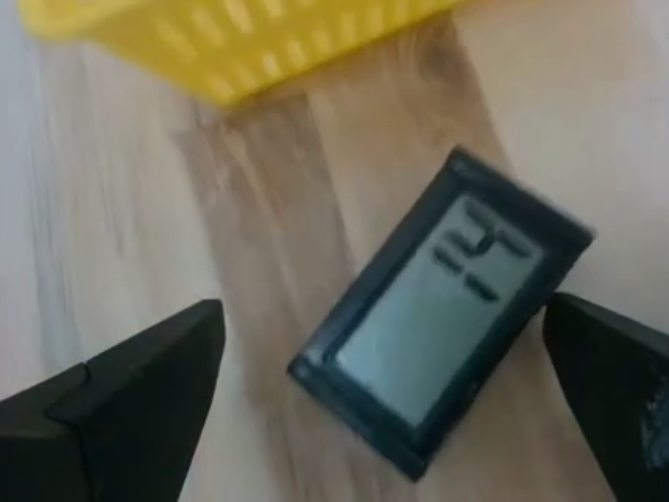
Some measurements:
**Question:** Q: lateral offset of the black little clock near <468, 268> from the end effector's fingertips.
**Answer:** Right by 0.6 inches

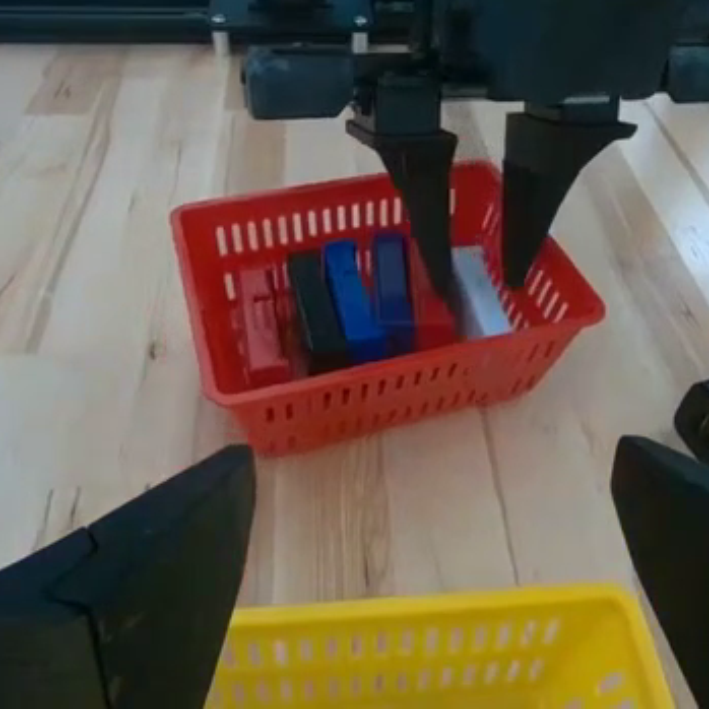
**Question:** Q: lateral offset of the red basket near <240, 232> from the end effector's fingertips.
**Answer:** Left by 2.9 inches

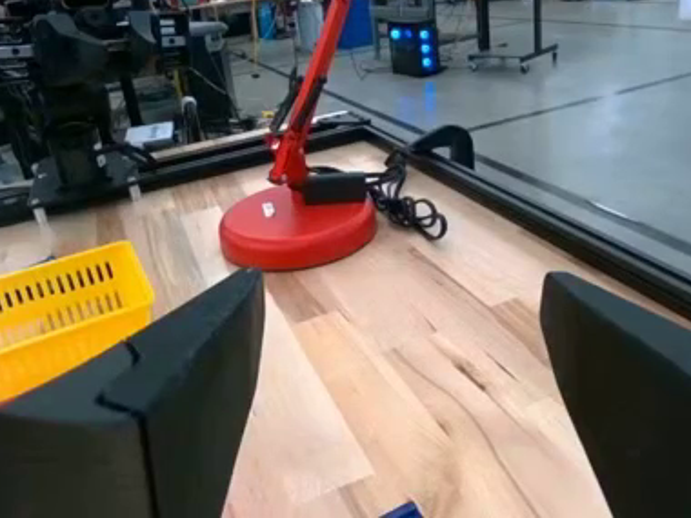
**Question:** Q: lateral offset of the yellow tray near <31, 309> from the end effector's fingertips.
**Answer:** Left by 9.6 inches

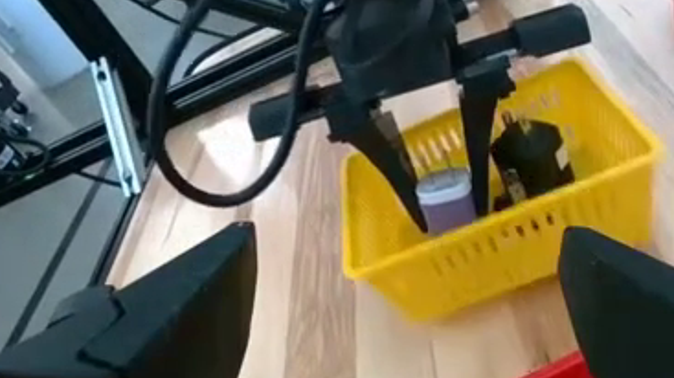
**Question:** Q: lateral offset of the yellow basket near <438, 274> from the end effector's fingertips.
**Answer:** Right by 1.2 inches

